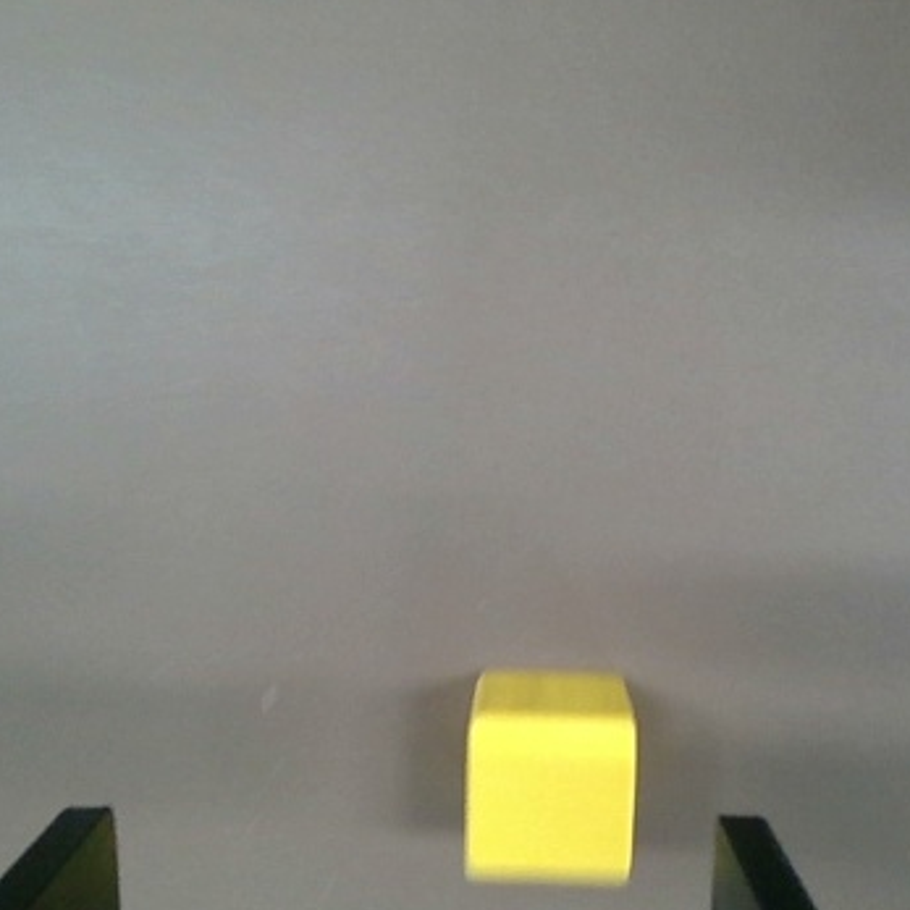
Tell me whether the yellow block is left or right of the end effector. Answer in JSON.

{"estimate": "right"}

Checking: how far is the yellow block from my camera right now? Answer in centimeters. Answer in JSON.

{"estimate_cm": 30}

